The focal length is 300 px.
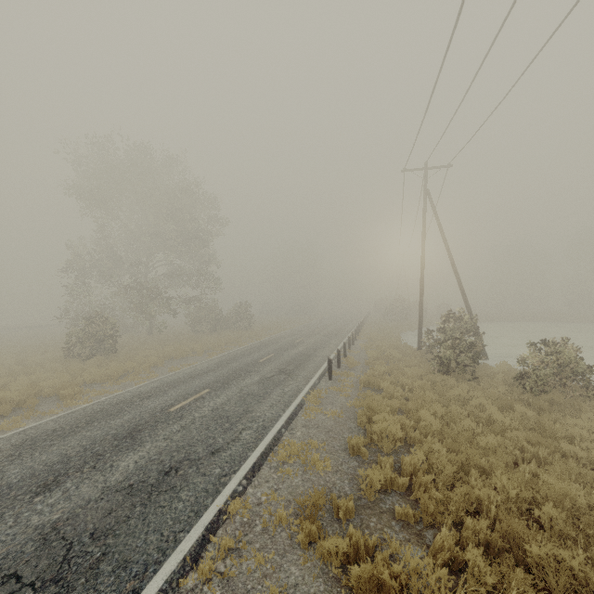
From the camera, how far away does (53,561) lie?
13.4 feet

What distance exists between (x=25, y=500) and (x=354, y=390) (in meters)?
9.83

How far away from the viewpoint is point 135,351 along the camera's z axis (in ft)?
70.2

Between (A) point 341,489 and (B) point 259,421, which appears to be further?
(B) point 259,421

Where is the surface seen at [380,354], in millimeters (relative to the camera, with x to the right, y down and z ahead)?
(5144, 3534, 18391)

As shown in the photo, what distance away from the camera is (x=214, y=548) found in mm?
4492

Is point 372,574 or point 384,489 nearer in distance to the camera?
point 372,574

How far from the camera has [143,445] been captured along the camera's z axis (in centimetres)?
722

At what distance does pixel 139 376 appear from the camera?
14.5m

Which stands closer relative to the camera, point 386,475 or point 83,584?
point 83,584

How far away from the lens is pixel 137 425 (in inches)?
330

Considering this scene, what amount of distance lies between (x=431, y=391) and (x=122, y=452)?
9.82 m

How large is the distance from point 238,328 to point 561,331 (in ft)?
114

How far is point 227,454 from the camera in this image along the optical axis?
6.89 m

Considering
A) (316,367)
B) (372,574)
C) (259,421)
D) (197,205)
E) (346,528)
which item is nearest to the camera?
(372,574)

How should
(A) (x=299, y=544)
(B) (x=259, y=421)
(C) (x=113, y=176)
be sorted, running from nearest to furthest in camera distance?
(A) (x=299, y=544)
(B) (x=259, y=421)
(C) (x=113, y=176)

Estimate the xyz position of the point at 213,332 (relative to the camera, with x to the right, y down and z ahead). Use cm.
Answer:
(-915, 389, 3234)

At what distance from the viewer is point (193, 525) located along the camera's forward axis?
188 inches

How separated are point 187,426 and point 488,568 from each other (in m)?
7.11

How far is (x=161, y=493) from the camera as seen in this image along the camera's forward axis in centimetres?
551

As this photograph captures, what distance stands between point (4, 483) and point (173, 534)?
4.04 m

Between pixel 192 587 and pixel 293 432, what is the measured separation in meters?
4.64
